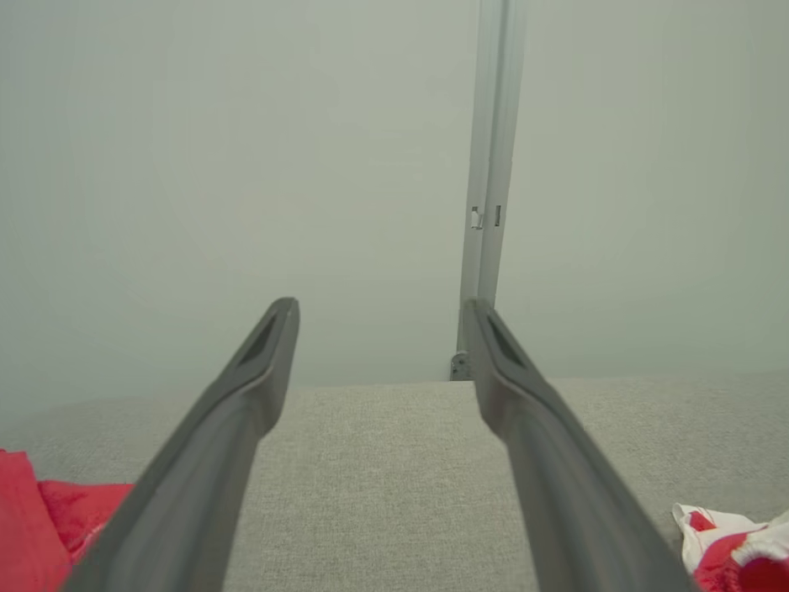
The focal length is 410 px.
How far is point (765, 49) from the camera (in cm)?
60.1
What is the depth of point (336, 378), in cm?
74.8
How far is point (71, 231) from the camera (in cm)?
63.4
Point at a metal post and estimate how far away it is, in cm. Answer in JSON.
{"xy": [489, 168], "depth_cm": 64.8}
